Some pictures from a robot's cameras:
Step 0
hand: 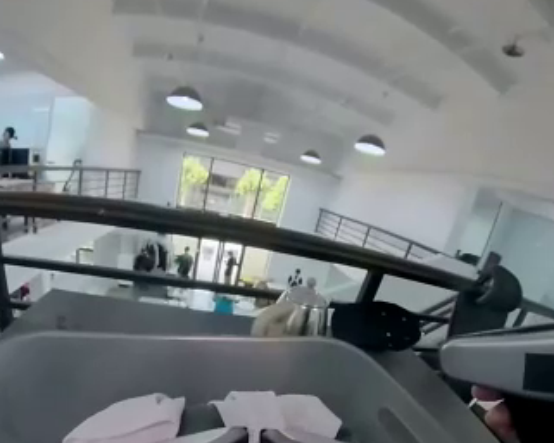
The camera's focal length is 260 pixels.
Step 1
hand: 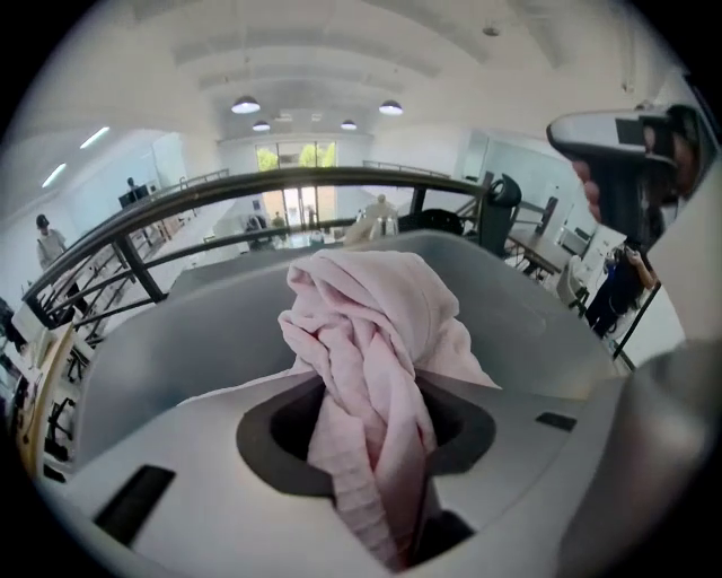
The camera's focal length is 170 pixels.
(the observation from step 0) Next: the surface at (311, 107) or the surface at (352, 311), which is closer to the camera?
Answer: the surface at (352, 311)
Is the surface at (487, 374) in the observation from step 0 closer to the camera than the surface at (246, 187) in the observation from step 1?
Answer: yes
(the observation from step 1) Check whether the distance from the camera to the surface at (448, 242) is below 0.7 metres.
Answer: yes
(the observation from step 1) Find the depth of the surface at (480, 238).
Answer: 0.80 metres
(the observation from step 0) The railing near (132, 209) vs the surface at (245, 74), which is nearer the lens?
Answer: the railing near (132, 209)
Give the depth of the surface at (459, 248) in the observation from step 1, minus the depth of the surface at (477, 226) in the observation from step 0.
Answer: -4.44 metres
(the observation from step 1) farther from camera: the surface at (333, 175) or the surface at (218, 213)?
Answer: the surface at (218, 213)
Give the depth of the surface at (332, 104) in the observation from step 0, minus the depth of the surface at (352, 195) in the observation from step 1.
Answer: -1.44 metres
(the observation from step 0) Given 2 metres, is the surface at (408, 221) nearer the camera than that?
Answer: no
